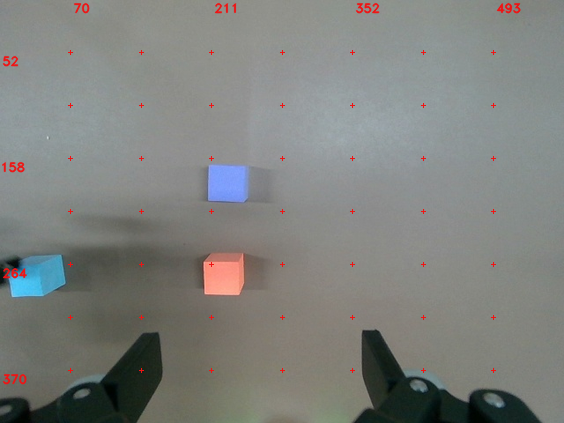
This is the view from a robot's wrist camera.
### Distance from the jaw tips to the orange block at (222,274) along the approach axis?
0.419 m.

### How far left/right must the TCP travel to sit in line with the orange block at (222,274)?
Left: 0.092 m.

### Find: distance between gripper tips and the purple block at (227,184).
0.422 m.

